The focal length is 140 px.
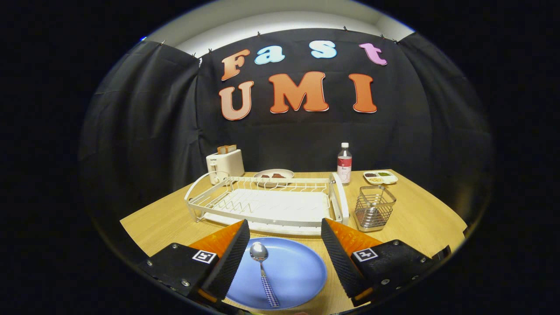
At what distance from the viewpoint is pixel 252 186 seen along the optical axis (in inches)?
23.95

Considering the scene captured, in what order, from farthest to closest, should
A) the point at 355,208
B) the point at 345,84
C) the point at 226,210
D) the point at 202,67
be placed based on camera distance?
the point at 202,67, the point at 345,84, the point at 226,210, the point at 355,208

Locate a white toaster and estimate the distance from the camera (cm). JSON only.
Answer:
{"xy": [225, 164], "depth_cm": 60.3}

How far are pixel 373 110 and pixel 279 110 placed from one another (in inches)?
22.15

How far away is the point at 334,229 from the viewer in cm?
11.3

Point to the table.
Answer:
[420, 218]

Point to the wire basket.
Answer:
(374, 208)

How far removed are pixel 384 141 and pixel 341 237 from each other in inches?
32.57

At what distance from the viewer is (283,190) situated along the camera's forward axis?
533 millimetres

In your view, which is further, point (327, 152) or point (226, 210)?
point (327, 152)

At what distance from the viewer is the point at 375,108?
0.66 m

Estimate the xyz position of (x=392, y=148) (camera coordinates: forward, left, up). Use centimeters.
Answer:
(67.5, -64.9, 10.1)

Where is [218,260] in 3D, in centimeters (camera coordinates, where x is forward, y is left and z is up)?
(6.6, 4.4, -7.4)

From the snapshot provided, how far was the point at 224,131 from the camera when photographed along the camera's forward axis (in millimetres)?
939

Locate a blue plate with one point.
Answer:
[293,273]

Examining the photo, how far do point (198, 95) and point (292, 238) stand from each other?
1210 mm

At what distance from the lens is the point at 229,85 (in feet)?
2.76

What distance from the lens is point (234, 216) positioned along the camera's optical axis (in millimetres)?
273

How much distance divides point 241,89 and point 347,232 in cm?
103.0

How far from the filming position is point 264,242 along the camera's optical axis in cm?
23.8

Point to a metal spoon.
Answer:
[259, 252]

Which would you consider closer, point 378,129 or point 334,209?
point 334,209

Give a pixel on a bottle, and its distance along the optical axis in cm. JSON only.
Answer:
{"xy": [344, 164], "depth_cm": 51.0}
